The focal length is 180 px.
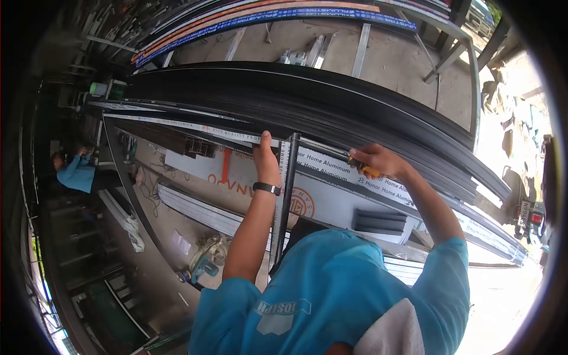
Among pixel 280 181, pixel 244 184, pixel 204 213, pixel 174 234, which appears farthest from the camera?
pixel 174 234

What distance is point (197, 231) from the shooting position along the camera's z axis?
5.942 feet

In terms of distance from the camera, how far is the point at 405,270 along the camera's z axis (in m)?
1.054

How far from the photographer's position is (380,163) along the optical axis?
351 mm

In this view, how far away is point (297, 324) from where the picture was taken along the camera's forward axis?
18.8cm

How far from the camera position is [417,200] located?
1.026 feet

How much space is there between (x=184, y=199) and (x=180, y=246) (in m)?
0.629

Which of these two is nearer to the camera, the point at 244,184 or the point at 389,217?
the point at 389,217

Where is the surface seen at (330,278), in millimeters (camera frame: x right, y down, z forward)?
(89, 171, 283)

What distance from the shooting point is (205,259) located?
4.497 feet

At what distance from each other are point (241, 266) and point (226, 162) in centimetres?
47.4

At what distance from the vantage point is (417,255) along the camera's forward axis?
1.742ft

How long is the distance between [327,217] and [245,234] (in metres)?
0.363

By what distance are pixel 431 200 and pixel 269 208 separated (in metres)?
0.369

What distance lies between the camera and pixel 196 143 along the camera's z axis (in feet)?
2.208

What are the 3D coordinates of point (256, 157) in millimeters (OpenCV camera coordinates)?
(-58, -61, 448)

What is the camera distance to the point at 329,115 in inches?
20.42

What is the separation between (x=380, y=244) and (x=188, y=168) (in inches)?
35.59

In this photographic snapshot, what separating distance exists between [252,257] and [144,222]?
5.225ft

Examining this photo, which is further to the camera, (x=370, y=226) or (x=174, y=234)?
(x=174, y=234)

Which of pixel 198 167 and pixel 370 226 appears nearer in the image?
pixel 370 226

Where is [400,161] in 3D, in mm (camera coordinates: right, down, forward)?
(262, -45, 331)

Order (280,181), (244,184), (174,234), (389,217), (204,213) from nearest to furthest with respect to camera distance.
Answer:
1. (280,181)
2. (389,217)
3. (244,184)
4. (204,213)
5. (174,234)
